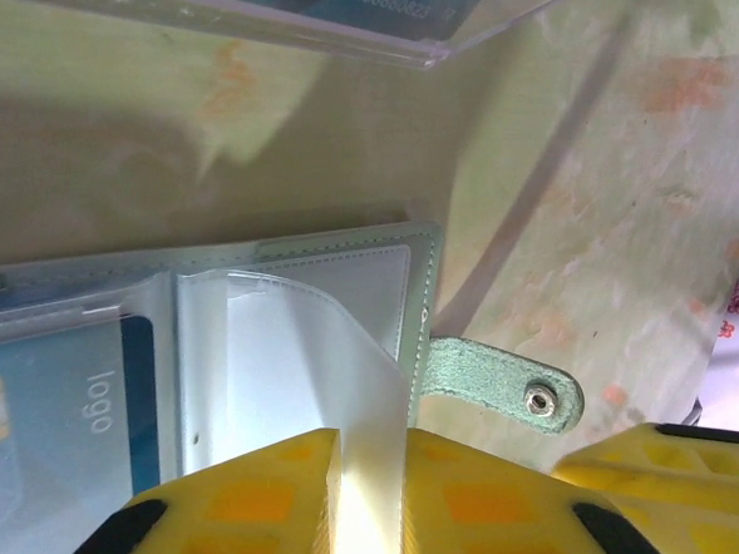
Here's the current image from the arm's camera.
Query: Say the depth of the spot at (715, 533). (in m) Return JSON.
Result: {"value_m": 0.098}
Query: in the picture how much farther away the spot at (543, 229) is than the spot at (409, 335)
(in m) Return JSON.
Result: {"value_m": 0.052}
Query: Is the spot at (558, 1) nearer the camera than the light blue card located at (34, 406), or is it the reverse? Return JSON.
Result: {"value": "light blue card located at (34, 406)"}
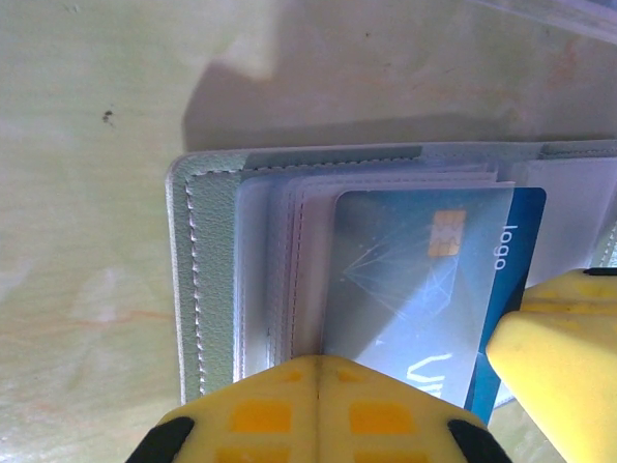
Query: Say the depth of the spot at (521, 321). (in m) Return JSON.
Result: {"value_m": 0.099}
